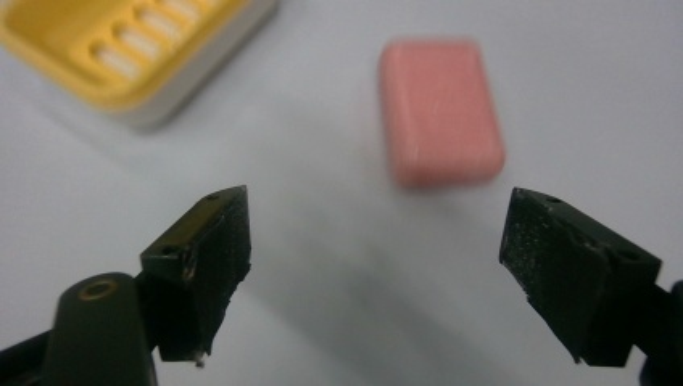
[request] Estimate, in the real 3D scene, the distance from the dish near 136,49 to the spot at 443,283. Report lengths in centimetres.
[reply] 21.1
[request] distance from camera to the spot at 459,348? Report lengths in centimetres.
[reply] 15.8
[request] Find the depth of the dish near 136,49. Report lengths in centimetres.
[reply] 19.9
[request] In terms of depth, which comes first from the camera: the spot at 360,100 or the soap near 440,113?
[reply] soap near 440,113
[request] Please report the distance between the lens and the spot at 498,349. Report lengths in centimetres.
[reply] 15.8
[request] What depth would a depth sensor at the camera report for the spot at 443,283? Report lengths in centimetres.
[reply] 16.8
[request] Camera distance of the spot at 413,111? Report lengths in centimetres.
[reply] 16.7
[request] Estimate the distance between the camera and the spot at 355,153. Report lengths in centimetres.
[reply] 19.1
